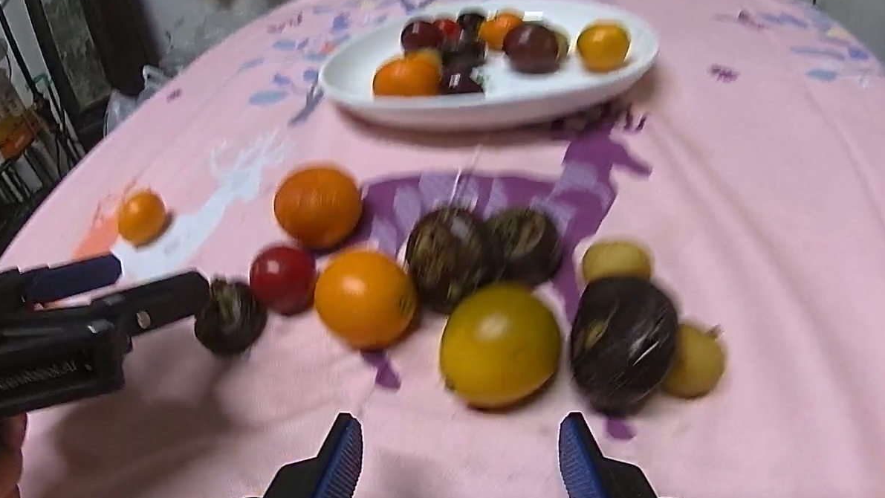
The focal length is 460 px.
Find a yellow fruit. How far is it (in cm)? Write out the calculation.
Pixel: (502, 340)
Opposite edges: (445, 381), (551, 311)
Size in the image = √((551 − 445)² + (381 − 311)²) = 127 px
Physical size ≈ 3.9 cm
Distance = focal length × physical size / size in the image = 460 × 3.9 / 127 = 14.1 cm
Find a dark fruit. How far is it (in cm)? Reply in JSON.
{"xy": [626, 322], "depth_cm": 12.6}
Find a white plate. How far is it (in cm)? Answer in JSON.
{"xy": [515, 98], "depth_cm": 22.0}
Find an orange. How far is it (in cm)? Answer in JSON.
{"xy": [316, 202], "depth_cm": 20.0}
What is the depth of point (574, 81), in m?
0.289
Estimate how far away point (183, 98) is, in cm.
43.4
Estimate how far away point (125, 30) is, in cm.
101.3
